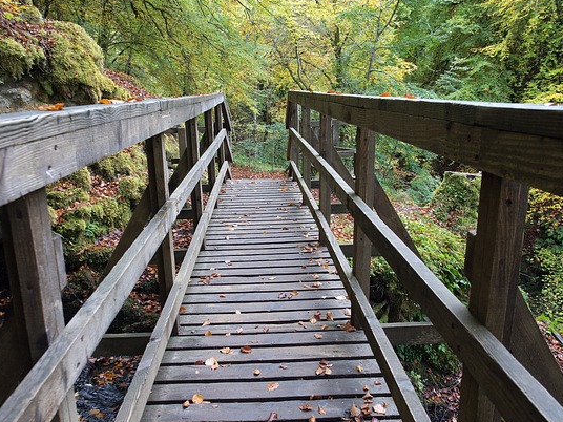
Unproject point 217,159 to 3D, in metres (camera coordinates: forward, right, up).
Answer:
(10.21, -1.43, 1.16)

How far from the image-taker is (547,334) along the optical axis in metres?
8.52

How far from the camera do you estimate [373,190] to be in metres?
3.11

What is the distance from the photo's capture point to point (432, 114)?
1773 millimetres

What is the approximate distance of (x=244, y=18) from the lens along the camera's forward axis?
11693 mm

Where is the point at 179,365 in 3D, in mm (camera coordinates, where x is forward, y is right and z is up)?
(2978, -681, -1030)

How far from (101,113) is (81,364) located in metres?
0.86

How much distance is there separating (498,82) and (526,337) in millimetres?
14913

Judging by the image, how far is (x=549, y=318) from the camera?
32.1 feet

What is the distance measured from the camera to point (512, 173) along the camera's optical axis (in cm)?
121

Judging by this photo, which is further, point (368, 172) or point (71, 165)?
point (368, 172)

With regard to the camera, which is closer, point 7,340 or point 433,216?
point 7,340

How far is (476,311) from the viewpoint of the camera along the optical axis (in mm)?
1492

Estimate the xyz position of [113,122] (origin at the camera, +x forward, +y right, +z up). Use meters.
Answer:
(1.78, -0.66, 0.35)

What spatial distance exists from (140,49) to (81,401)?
909 cm

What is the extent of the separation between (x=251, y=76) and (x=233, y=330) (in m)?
11.9

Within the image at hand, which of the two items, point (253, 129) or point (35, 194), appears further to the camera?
point (253, 129)

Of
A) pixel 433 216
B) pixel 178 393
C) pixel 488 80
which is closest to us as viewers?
pixel 178 393

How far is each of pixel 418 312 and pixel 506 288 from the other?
17.9ft

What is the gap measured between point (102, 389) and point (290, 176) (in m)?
6.16

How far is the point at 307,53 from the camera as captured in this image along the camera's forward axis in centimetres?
1425

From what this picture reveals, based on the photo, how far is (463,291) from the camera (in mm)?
6975

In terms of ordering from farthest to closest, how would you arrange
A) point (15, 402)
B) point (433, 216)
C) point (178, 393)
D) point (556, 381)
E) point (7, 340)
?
1. point (433, 216)
2. point (178, 393)
3. point (556, 381)
4. point (7, 340)
5. point (15, 402)
